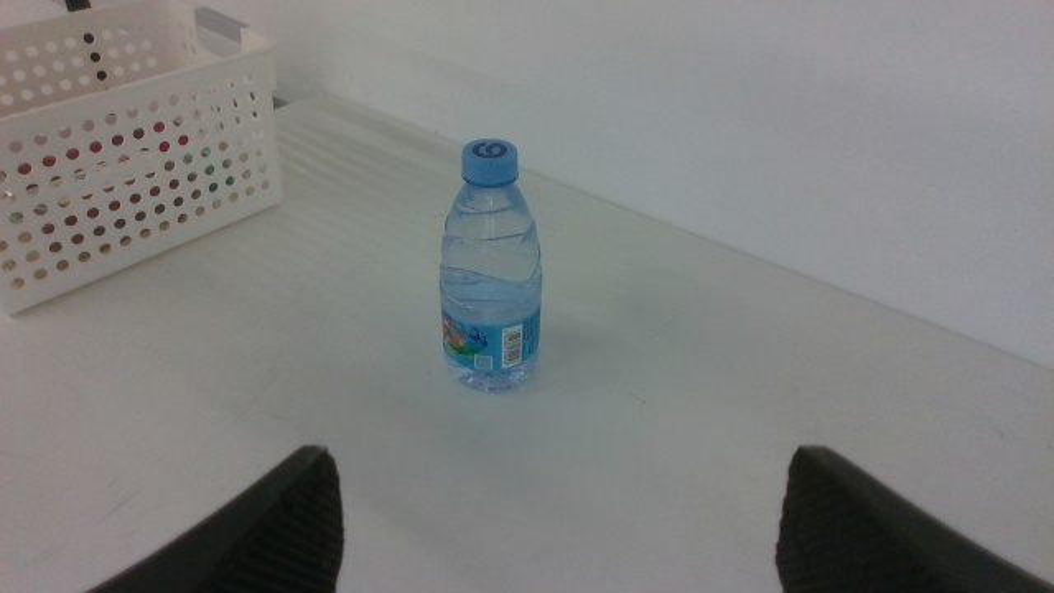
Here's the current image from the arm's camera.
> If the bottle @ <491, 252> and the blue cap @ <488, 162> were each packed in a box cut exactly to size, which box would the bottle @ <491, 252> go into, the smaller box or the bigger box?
the bigger box
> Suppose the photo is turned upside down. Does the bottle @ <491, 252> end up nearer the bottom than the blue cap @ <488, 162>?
no
